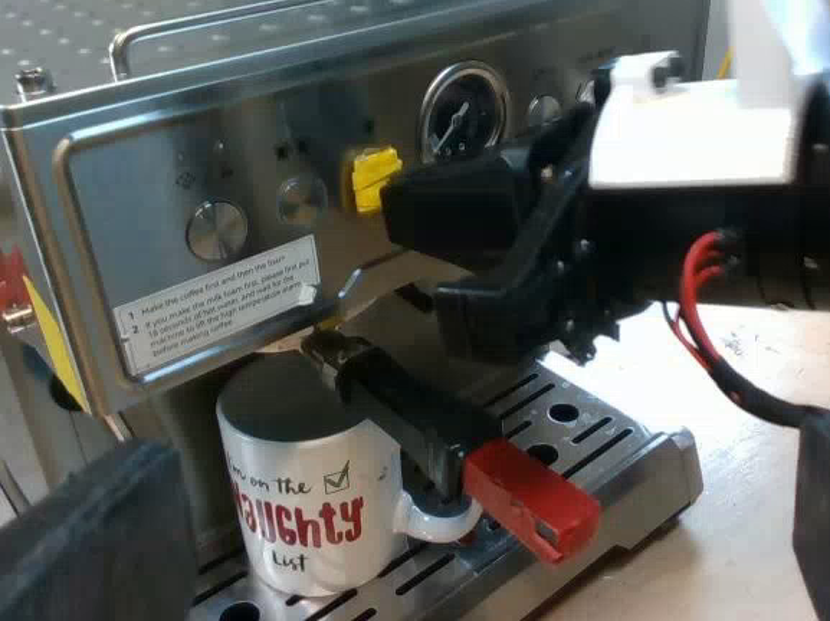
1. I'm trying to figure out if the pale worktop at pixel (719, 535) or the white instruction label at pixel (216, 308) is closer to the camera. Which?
white instruction label
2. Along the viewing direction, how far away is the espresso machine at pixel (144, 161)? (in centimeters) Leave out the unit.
24.8
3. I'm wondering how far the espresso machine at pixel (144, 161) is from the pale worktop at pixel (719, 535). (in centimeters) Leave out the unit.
40.7
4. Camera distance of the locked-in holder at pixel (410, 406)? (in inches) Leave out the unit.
12.4
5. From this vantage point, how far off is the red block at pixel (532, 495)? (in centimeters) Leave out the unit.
28.1
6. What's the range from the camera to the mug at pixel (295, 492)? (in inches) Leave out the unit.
15.3
